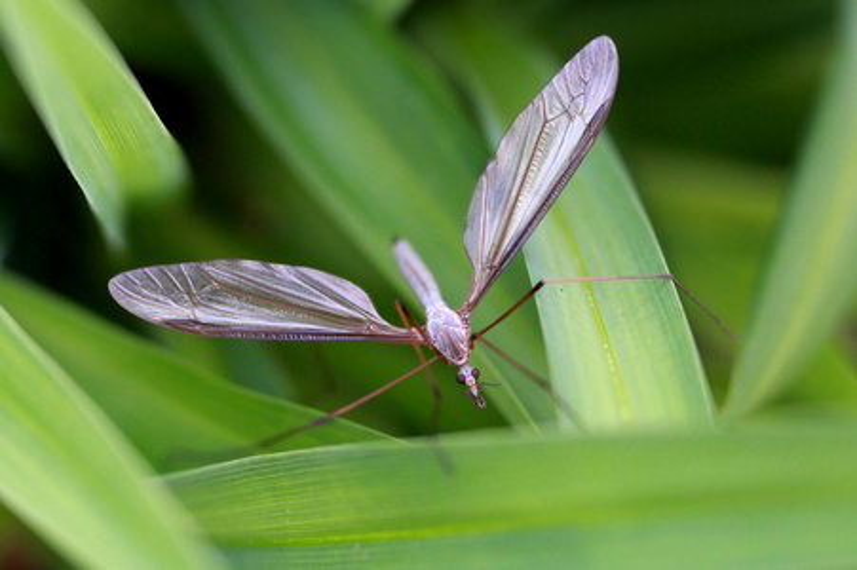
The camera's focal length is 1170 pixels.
What is the depth value of the crane fly (cm)? Estimated at 9.3 cm.
